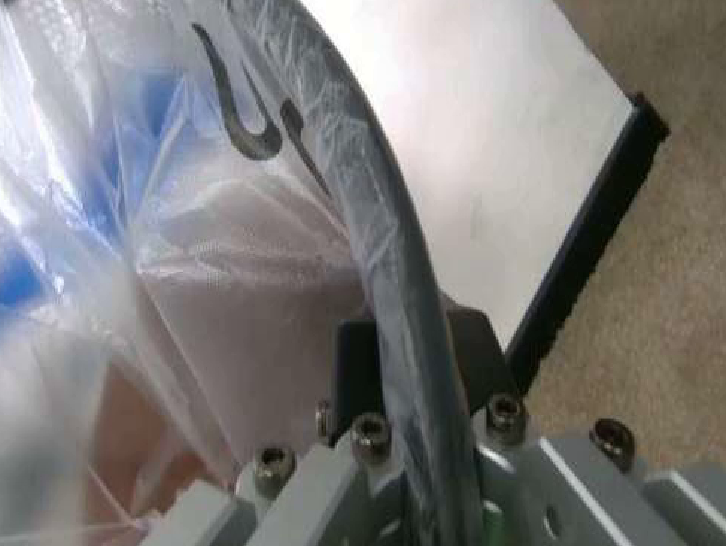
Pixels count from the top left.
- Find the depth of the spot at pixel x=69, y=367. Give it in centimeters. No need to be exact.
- 18 cm.
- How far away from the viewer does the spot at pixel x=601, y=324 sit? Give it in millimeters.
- 531 mm.
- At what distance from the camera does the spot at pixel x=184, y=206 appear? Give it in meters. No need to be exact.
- 0.16 m.
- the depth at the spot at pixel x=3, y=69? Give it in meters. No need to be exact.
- 0.14 m.
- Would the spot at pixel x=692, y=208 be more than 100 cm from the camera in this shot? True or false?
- False.
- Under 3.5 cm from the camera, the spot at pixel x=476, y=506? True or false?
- False.
